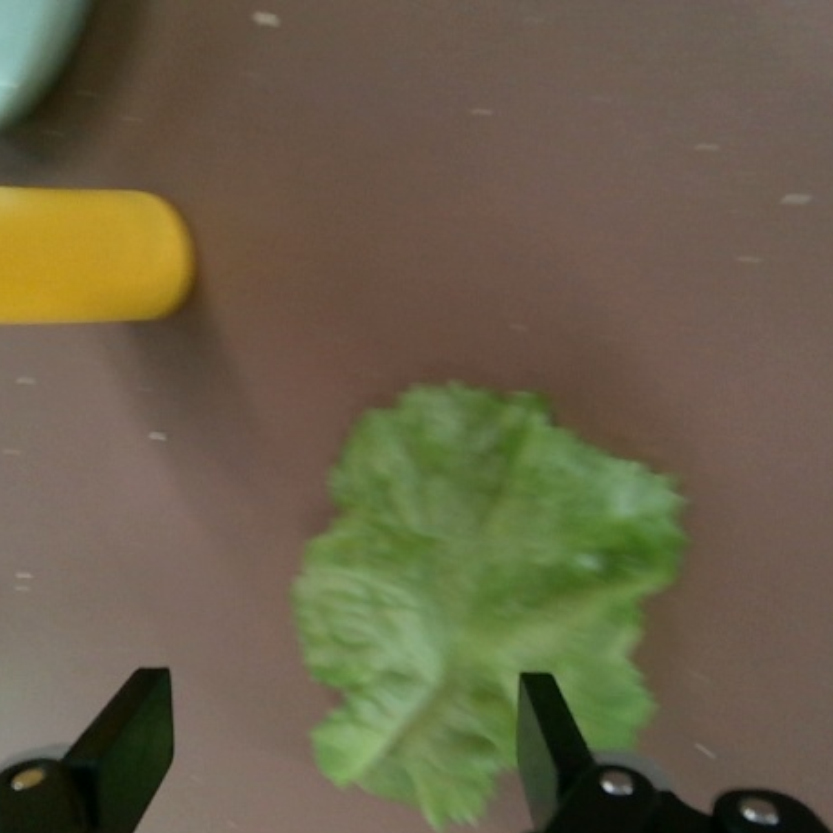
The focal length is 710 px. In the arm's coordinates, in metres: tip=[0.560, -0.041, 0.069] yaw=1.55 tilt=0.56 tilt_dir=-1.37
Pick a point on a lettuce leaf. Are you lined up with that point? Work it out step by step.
Lettuce leaf: at (491, 551)
Spot straight below the gripper: (465, 594)
Error right in the image ≈ 0.009 m
Error up in the image ≈ 0.016 m
Image right, in the arm's axes = (cos(yaw), sin(yaw)) = (cos(1.55), sin(1.55)) = (0.021, 1.000)
Image up, in the arm's axes = (-sin(yaw), cos(yaw)) = (-1.000, 0.021)
Move = error right · image right + error up · image up = 0.009 · (0.021, 1.000) + 0.016 · (-1.000, 0.021) = (-0.016, 0.009) m
New position = tip + move = (0.560, -0.041) + (-0.016, 0.009) = (0.544, -0.032) m
Distance to move = √((-0.016)² + 0.009²) = 0.018 m
Lined up (within 0.02 m)? 0.018 < 0.02, so yes
